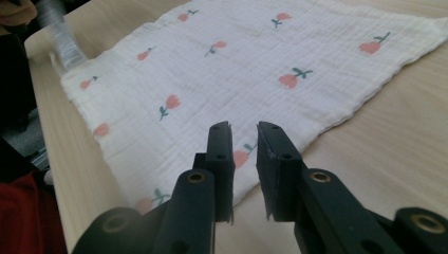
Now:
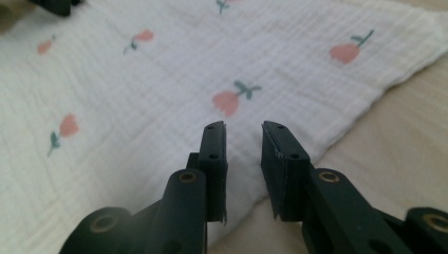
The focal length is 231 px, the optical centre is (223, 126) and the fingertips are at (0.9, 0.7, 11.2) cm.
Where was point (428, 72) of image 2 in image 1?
[431, 56]
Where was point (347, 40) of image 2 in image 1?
[371, 39]
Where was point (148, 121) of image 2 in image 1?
[234, 94]
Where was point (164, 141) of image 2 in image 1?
[247, 106]
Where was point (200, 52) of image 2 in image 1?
[264, 52]
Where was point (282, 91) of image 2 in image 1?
[327, 72]
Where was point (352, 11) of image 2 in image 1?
[373, 21]
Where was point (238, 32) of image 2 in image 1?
[290, 39]
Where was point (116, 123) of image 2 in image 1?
[210, 97]
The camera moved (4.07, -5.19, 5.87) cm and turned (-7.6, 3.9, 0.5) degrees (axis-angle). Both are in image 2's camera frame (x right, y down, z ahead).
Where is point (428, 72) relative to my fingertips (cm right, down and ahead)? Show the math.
Match in image 1: (431, 56)
Lens distortion: small
With the camera's turn undone = (431, 56) rotated by (7.6, -3.9, -0.5) degrees = (413, 24)
Disparity in y = 24 - 72 = -48 px
Pixels from centre = 24 - 126 = -102 px
Depth = (focal length * move down - pixels from centre * move ahead) / disparity = (231 * (-5.19) - (-102) * 5.87) / (-48) = (-1198.89 - (-598.74)) / (-48) = -600.15 / (-48) = 12.5 cm
Right of the camera = (x - centre x) * depth / focal length = (428 - 223) * 12.5 / 231 = 11.1 cm
Down from the camera = (y - centre y) * depth / focal length = (72 - 126) * 12.5 / 231 = -2.9 cm
From the fingertips = (right, down, depth) - fingertips = (11.1, -2.9, 12.5) - (0.9, 0.7, 11.2) = (10.2, -3.6, 1.3) cm
Between the fingers? no
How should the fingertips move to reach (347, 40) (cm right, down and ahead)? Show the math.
Match in image 1: (371, 39)
Lens distortion: small
With the camera's turn undone = (371, 39) rotated by (7.6, -3.9, -0.5) degrees = (357, 5)
Disparity in y = 5 - 40 = -35 px
Pixels from centre = 5 - 126 = -121 px
Depth = (focal length * move down - pixels from centre * move ahead) / disparity = (231 * (-5.19) - (-121) * 5.87) / (-35) = (-1198.89 - (-710.27)) / (-35) = -488.62 / (-35) = 14.0 cm
Right of the camera = (x - centre x) * depth / focal length = (347 - 223) * 14.0 / 231 = 7.5 cm
Down from the camera = (y - centre y) * depth / focal length = (40 - 126) * 14.0 / 231 = -5.2 cm
From the fingertips = (right, down, depth) - fingertips = (7.5, -5.2, 14.0) - (0.9, 0.7, 11.2) = (6.6, -5.9, 2.8) cm
Between the fingers? no
